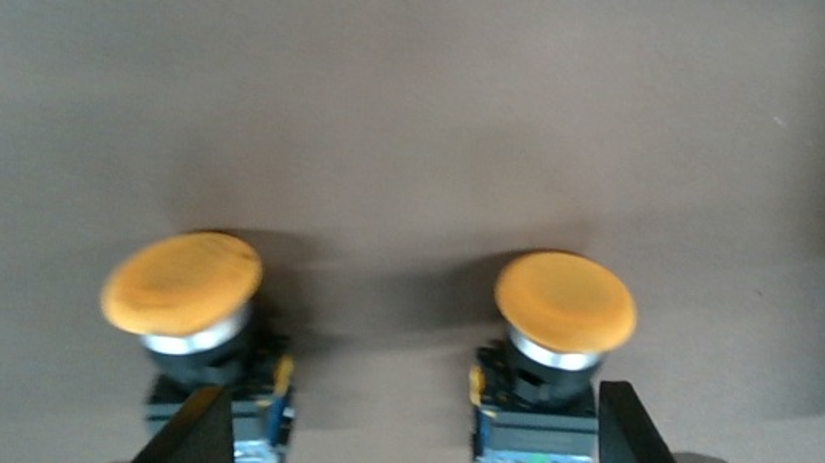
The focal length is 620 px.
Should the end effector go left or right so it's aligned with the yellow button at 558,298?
right
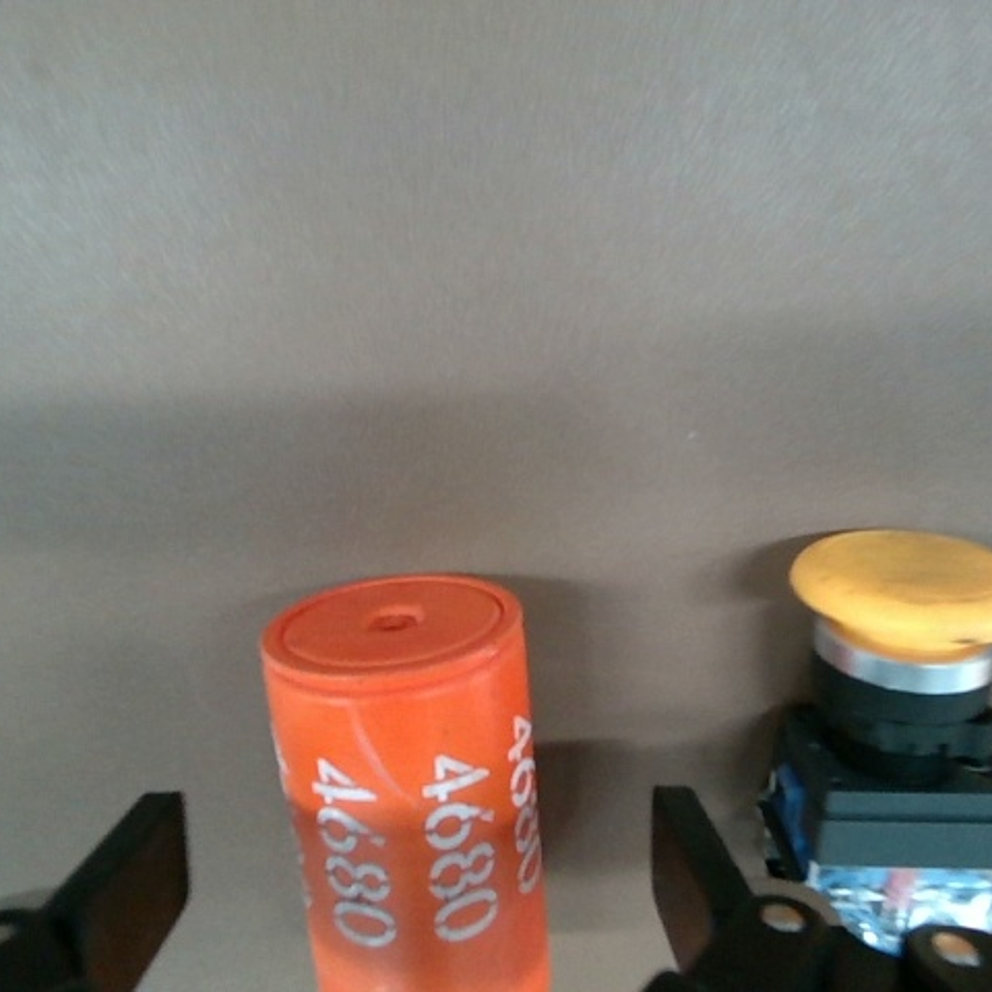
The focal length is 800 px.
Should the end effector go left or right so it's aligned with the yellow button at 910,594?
right
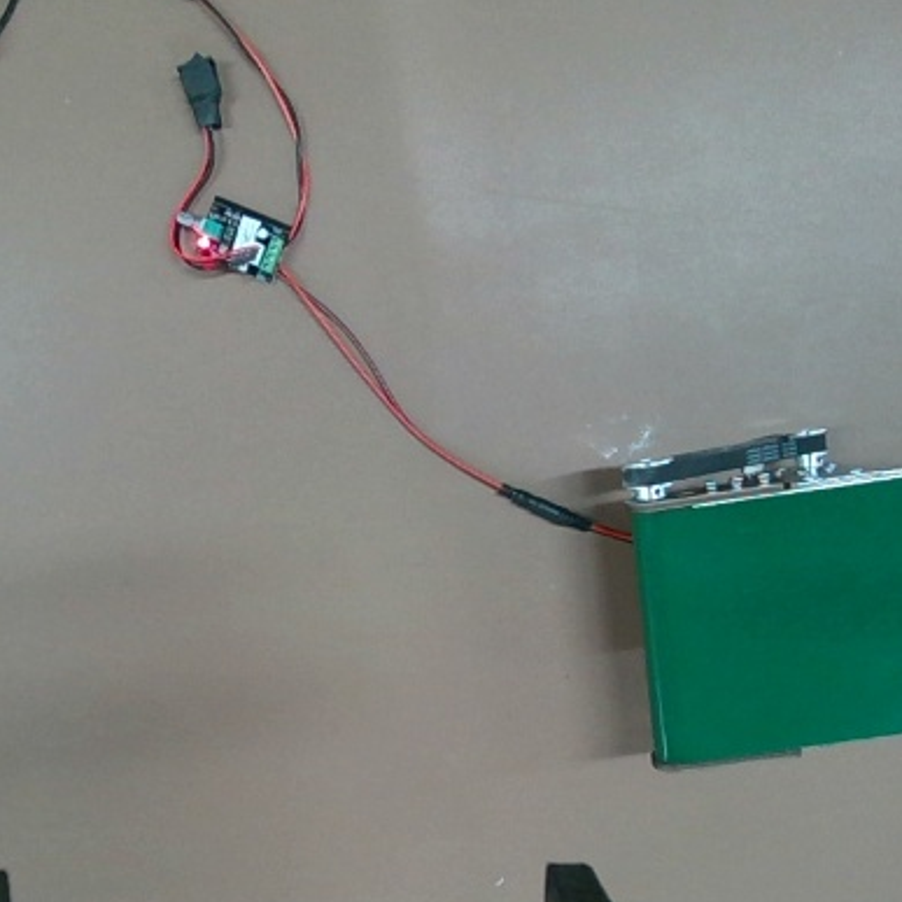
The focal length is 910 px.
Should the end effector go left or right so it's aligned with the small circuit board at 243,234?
left
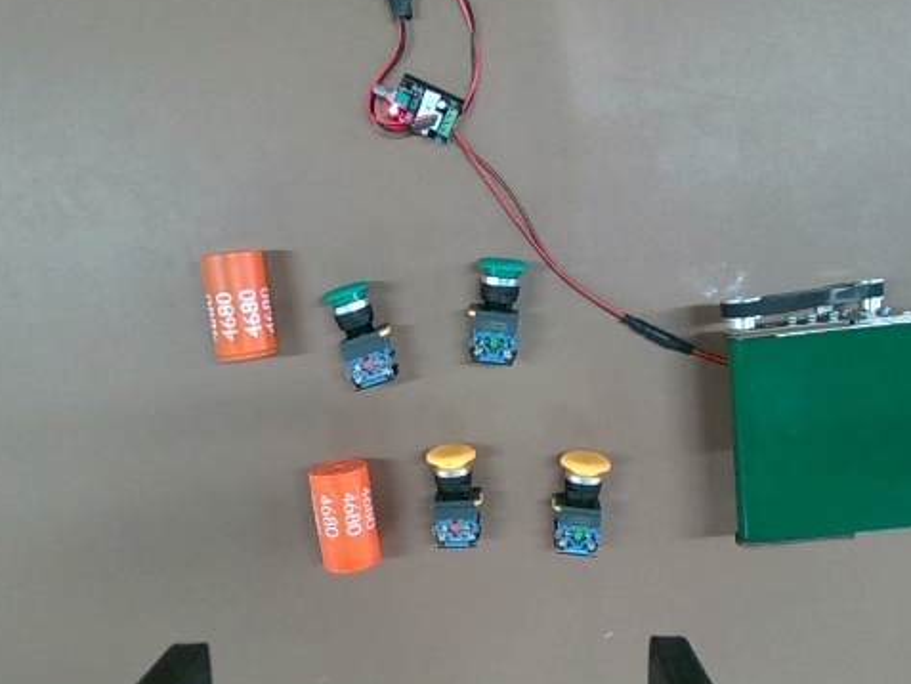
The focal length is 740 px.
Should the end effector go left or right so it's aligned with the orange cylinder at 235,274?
left
